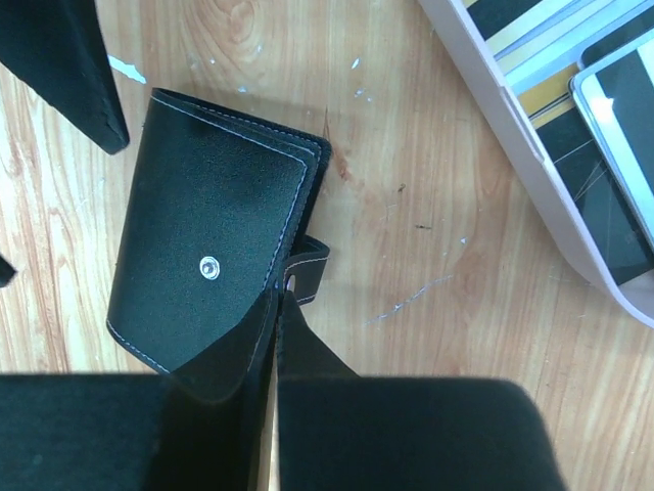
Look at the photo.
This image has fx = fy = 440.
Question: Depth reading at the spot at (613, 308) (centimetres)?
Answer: 18.8

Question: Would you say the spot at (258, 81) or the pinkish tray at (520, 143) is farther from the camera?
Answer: spot at (258, 81)

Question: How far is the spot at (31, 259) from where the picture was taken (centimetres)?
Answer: 20.3

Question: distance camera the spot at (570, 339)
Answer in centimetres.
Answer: 19.4

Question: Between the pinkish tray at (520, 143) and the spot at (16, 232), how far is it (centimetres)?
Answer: 21.9

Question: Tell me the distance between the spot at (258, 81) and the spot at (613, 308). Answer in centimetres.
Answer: 17.2

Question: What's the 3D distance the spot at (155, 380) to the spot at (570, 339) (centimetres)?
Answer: 20.0

